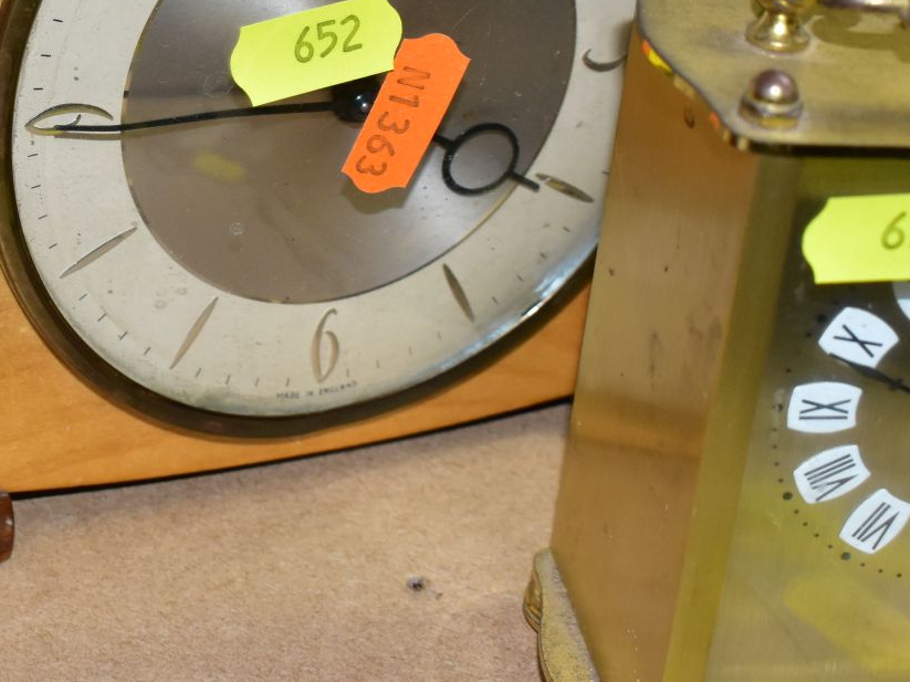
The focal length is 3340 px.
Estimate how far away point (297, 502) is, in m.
0.53
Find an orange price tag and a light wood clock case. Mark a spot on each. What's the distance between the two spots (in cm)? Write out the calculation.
Orange price tag: pixel (406, 113), depth: about 49.7 cm
Light wood clock case: pixel (125, 126), depth: about 48.5 cm
Difference in the image plane: about 4.2 cm
Depth difference = 49.7 - 48.5 = 1.2 cm
Total distance = sqrt(difference in the image plane^2 + depth difference^2) = sqrt(4.2^2 + 1.2^2) = 4.4 cm
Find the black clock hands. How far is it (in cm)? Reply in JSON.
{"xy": [342, 111], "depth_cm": 49.4}
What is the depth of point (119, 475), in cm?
51.7
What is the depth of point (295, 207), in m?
0.50
